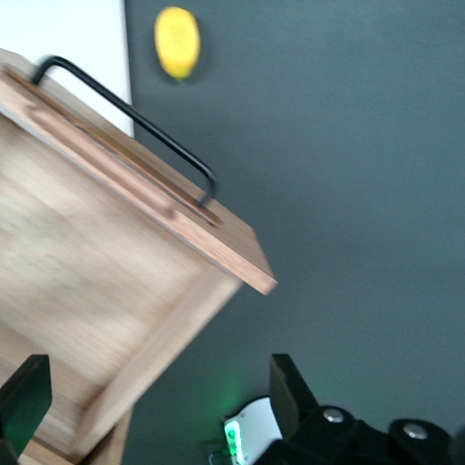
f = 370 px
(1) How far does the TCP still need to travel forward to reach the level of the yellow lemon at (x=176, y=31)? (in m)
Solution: about 0.34 m
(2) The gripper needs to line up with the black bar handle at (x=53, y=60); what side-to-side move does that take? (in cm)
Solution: left by 9 cm
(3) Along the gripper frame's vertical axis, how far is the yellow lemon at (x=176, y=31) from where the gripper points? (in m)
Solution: up by 0.26 m
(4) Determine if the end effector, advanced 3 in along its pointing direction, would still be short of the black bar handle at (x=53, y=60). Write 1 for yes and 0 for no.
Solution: 1
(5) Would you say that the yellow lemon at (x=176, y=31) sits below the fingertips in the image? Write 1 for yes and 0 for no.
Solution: 0
